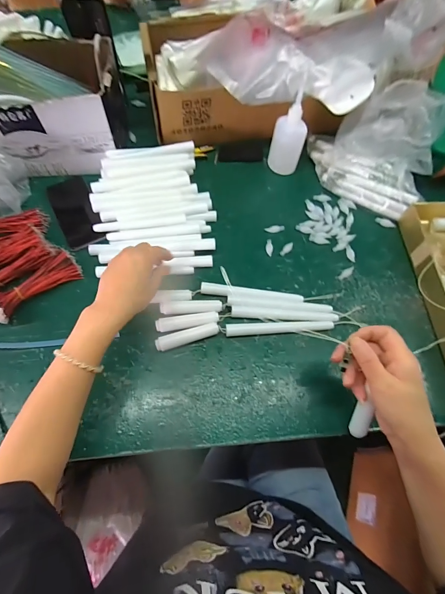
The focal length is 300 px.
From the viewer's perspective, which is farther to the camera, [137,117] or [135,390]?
[137,117]

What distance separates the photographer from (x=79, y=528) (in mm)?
796

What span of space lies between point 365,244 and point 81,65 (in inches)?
23.55

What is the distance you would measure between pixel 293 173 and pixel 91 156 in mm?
374

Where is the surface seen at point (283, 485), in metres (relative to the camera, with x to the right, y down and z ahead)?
(0.103, 0.329, 0.504)

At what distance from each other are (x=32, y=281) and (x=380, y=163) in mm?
600

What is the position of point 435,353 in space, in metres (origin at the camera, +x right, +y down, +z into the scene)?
(0.294, 0.081, 0.437)

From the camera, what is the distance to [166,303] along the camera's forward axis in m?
0.426

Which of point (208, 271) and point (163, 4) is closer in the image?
point (208, 271)

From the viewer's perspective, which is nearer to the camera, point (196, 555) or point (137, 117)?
point (196, 555)

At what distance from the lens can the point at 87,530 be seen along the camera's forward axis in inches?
31.35

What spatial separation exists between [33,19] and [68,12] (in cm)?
23.6

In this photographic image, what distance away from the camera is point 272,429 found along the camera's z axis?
1.212 ft

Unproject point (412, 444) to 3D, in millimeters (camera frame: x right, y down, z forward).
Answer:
(186, 147, 303)

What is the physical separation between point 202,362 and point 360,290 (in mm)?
270

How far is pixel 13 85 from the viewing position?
50.9 cm

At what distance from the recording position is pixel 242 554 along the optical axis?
0.302 metres

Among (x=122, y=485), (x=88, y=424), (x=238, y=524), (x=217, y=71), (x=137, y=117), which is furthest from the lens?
(x=122, y=485)

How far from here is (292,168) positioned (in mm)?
573

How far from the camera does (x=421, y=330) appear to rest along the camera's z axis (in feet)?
1.488

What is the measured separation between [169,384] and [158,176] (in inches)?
13.75

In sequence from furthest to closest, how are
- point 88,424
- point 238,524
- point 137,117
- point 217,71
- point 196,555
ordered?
point 137,117 > point 217,71 > point 238,524 > point 88,424 > point 196,555

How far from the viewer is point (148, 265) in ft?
1.195
